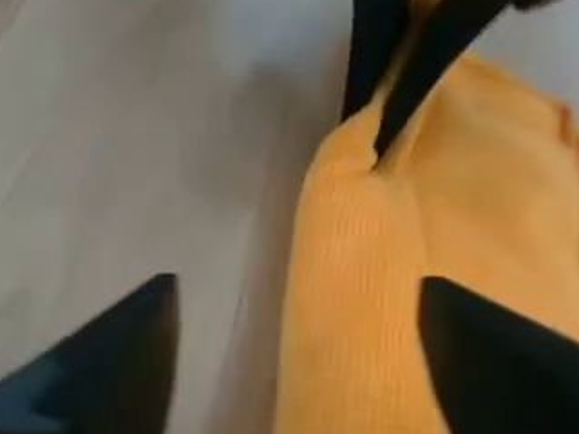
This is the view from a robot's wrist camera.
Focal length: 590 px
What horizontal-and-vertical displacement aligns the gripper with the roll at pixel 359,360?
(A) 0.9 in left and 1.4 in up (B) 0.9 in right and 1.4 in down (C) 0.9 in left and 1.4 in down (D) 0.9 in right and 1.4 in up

B

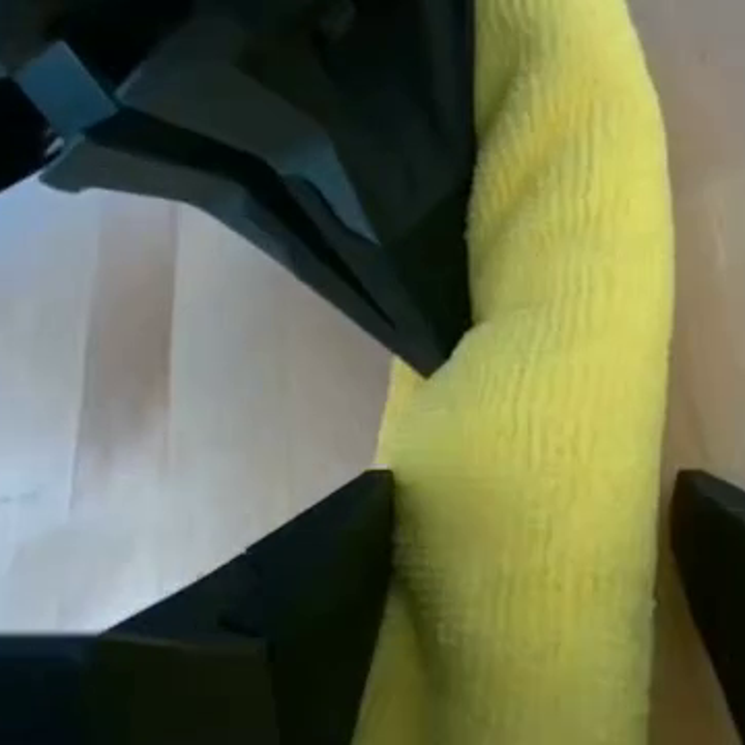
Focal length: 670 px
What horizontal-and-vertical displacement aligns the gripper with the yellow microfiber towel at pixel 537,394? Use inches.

0.0 in right and 0.8 in up

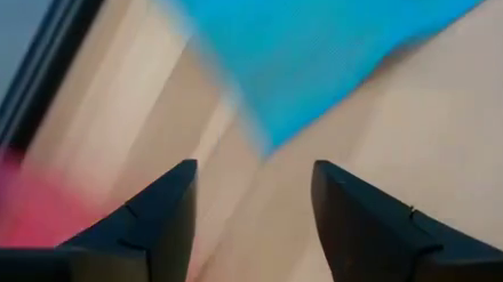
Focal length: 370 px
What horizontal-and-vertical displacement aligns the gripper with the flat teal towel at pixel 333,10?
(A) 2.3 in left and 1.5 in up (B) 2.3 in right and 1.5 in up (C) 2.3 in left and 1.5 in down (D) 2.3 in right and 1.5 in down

B

